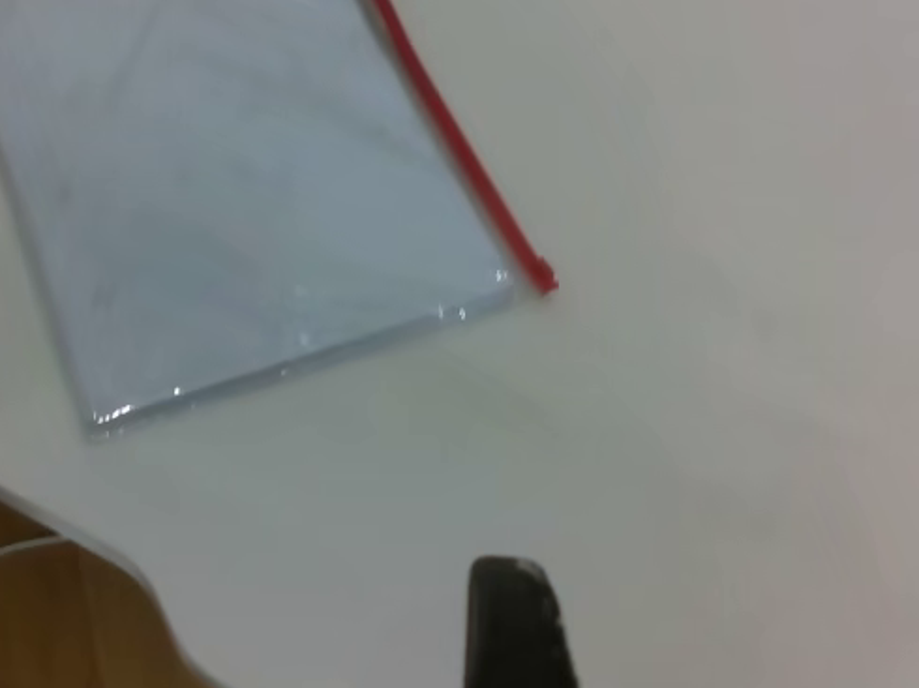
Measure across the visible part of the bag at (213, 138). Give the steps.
Physical size ≈ 23.3 cm
Opposite edges: (12, 204), (424, 69)
Apparent size = √((424 - 12)² + (204 - 69)²) = 434 px
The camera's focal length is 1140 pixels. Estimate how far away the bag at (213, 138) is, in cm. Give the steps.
Distance from the camera = focal length × physical size / apparent size = 1140 × 23.3 / 434 = 61.2 cm
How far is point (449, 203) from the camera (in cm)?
58.5
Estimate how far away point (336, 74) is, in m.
0.63
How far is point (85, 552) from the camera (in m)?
0.53
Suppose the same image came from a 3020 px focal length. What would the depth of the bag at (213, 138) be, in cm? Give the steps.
Distance from the camera = focal length × physical size / apparent size = 3020 × 23.3 / 434 = 162.1 cm
